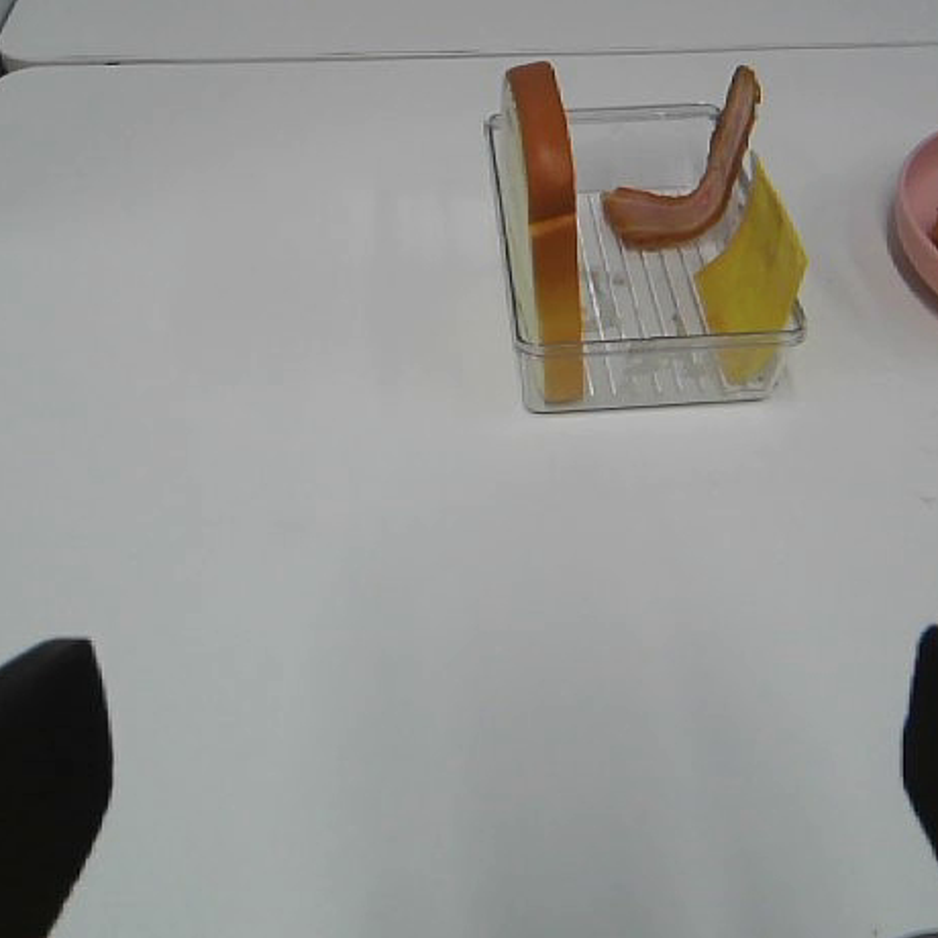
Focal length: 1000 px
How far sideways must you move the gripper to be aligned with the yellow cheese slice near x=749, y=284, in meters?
Right: 0.126m
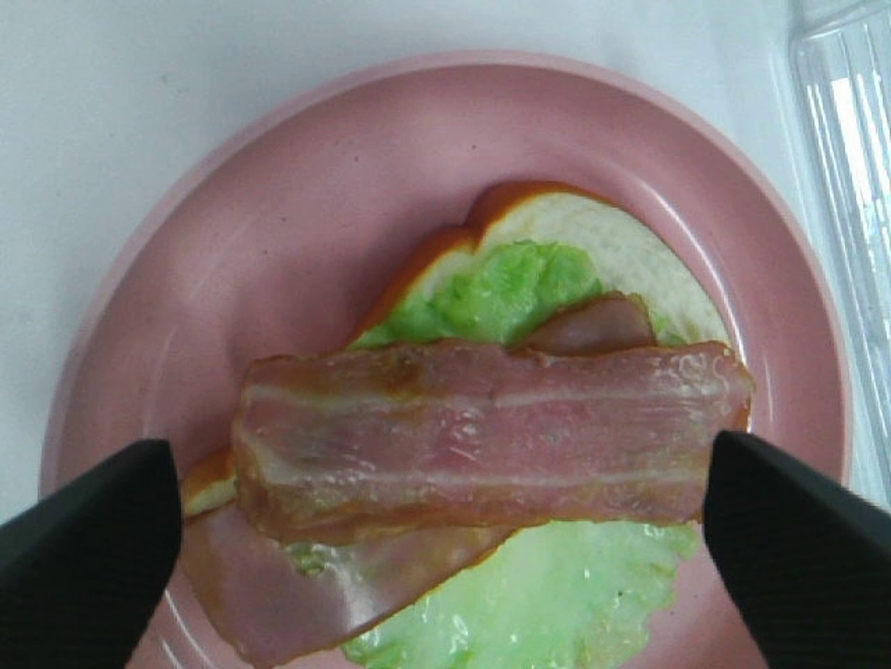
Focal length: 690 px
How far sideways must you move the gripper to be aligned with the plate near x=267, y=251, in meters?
Left: 0.042m
